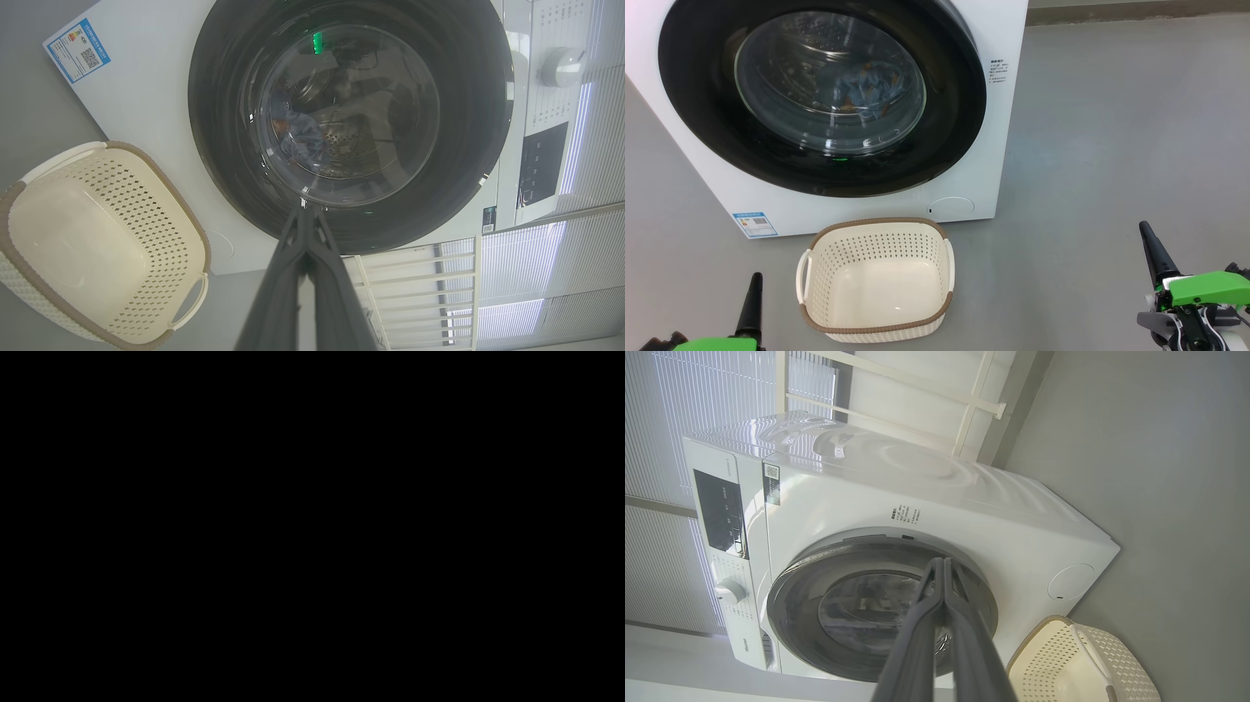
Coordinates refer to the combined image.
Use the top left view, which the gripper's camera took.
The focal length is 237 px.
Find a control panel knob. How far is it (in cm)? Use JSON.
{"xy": [561, 66], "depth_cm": 31.1}
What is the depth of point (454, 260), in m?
1.794
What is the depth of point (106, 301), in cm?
39.9
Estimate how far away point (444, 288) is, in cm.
195.6
